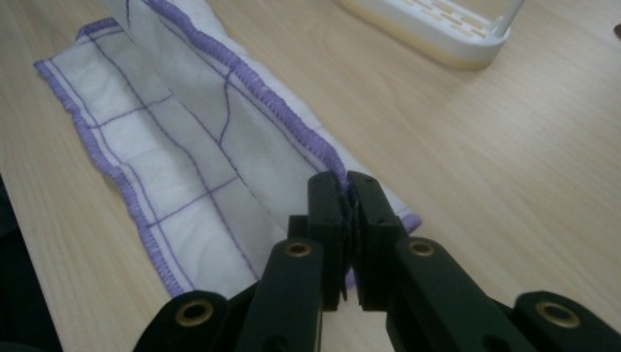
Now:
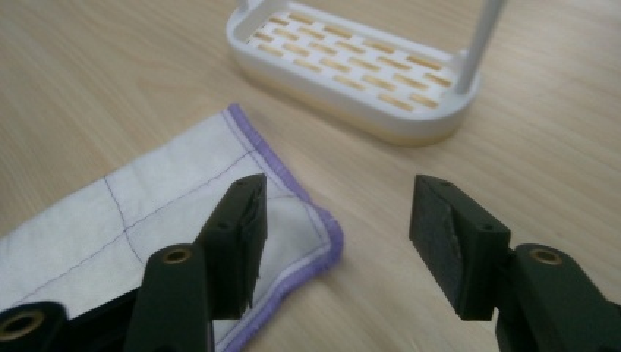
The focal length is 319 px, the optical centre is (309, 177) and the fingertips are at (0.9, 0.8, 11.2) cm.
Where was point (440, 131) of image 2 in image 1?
[480, 57]
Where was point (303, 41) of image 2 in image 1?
out of view
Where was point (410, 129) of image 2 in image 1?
[462, 51]
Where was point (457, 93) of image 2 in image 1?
[495, 35]
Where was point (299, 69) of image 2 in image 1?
out of view
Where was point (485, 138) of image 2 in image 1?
[504, 75]
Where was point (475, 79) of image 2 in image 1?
[507, 31]
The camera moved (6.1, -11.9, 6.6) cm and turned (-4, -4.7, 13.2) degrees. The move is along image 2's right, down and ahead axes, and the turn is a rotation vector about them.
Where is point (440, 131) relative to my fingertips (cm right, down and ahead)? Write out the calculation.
Same point in image 1: (480, 57)
Lens distortion: small
Without the rotation = (480, 57) rotated by (4, 4.7, -13.2) degrees = (484, -18)
Shift in y = -18 − 131 = -149 px
Pixels from centre = -18 − 177 = -195 px
Depth = (focal length × move down − pixels from centre × move ahead) ÷ shift = (319 × (-11.9) − (-195) × 6.6) ÷ (-149) = (-3796.1 − (-1287)) ÷ (-149) = -2509.1 ÷ (-149) = 16.8 cm
Right of the camera = (x − centre x) × depth ÷ focal length = (440 − 309) × 16.8 ÷ 319 = 6.9 cm
Down from the camera = (y − centre y) × depth ÷ focal length = (131 − 177) × 16.8 ÷ 319 = -2.4 cm
From the fingertips = (right, down, depth) − fingertips = (6.9, -2.4, 16.8) − (0.9, 0.8, 11.2) = (6.0, -3.2, 5.6) cm
Between the fingers? no
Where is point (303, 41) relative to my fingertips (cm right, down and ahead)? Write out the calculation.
Same point in image 1: out of view, so can't triangulate
Depth ≈ 21.6 cm
Right of the camera = (x − centre x) × depth ÷ focal length = (303 − 309) × 21.6 ÷ 319 = -0.4 cm
Down from the camera = (y − centre y) × depth ÷ focal length = (41 − 177) × 21.6 ÷ 319 = -9.2 cm
From the fingertips = (right, down, depth) − fingertips = (-0.4, -9.2, 21.6) − (0.9, 0.8, 11.2) = (-1.3, -10.0, 10.4) cm
Between the fingers? no
